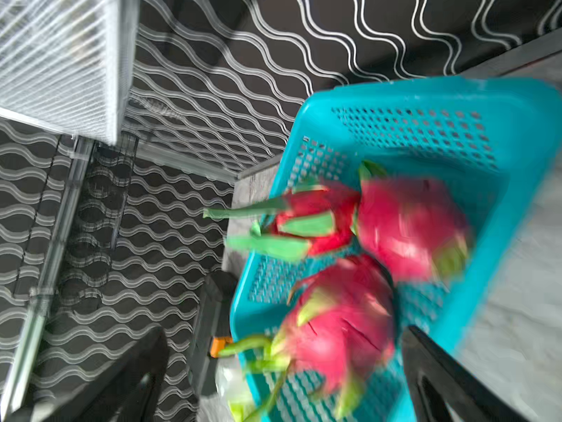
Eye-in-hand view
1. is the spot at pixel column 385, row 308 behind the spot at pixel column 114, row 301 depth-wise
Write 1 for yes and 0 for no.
0
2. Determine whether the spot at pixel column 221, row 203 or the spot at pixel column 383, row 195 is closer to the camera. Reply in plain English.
It looks like the spot at pixel column 383, row 195 is nearer.
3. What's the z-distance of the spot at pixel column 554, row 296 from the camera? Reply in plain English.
Around 0.180 m.
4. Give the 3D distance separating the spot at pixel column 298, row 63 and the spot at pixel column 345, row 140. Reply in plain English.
0.120 m or so.
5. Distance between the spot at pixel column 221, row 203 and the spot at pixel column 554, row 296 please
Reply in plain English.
About 0.772 m apart.
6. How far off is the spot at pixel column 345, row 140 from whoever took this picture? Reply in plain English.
Maybe 0.322 m.
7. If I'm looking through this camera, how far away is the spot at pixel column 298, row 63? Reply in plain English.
About 0.327 m from the camera.
